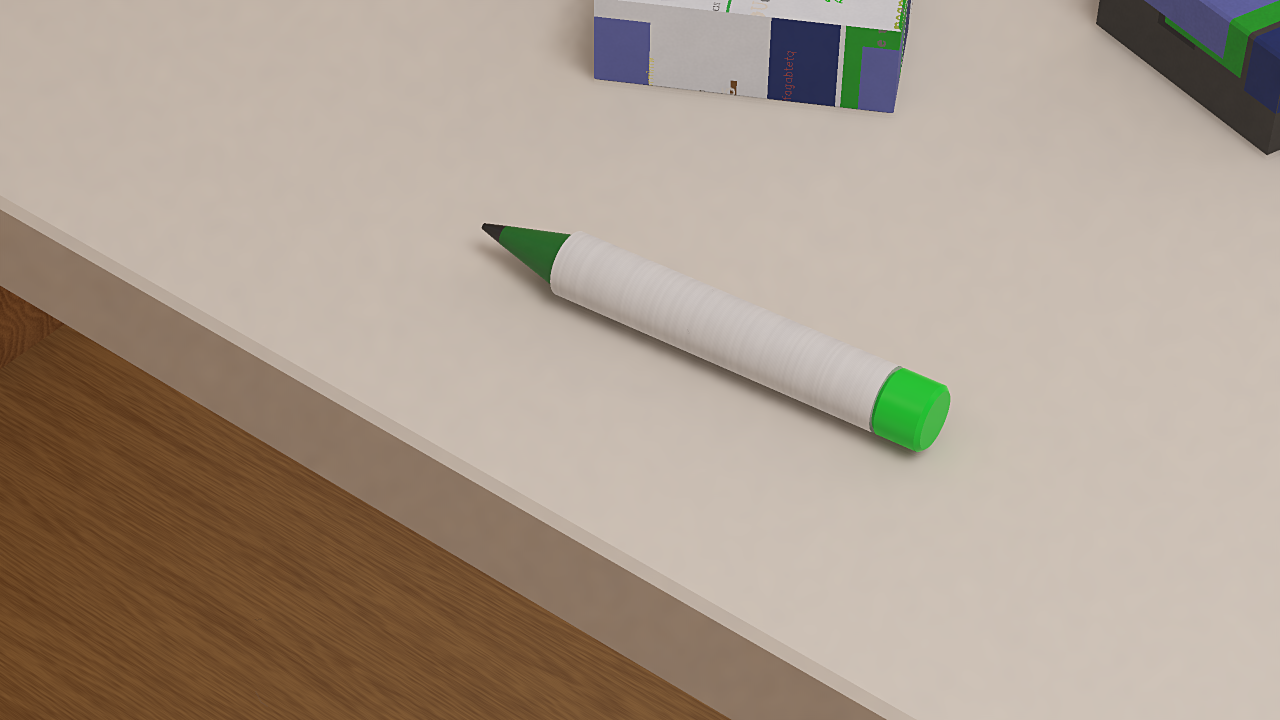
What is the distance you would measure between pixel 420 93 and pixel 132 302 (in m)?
0.093

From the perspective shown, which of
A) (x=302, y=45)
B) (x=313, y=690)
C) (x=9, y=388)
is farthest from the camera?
(x=9, y=388)

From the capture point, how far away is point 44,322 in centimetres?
160.3

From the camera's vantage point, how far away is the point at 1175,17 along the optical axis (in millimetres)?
663

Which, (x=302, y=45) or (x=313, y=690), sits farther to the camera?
(x=313, y=690)

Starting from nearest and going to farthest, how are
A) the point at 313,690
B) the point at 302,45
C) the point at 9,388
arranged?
the point at 302,45 < the point at 313,690 < the point at 9,388

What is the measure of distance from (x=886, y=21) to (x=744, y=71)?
3.7cm

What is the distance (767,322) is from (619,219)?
6.3 cm

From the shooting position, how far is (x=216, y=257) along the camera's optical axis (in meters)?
0.621

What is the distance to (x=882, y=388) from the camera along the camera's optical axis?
57.1 cm

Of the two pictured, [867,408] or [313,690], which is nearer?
[867,408]

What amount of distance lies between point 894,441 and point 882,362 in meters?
0.017

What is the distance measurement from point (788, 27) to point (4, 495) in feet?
3.133

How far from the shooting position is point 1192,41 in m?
0.661

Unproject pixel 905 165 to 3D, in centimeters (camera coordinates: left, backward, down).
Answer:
(-6.2, -64.9, -4.6)

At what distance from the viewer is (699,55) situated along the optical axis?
2.171 ft

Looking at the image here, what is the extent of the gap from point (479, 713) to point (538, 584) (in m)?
0.837

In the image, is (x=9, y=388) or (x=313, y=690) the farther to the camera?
(x=9, y=388)

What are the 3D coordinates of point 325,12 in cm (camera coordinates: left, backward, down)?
(7.9, -69.2, -8.7)

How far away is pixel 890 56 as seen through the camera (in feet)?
2.140

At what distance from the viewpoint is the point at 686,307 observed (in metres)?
0.589

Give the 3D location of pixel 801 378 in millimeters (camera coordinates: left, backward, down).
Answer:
(-34, -578, 4)

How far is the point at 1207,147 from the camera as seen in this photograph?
2.152ft
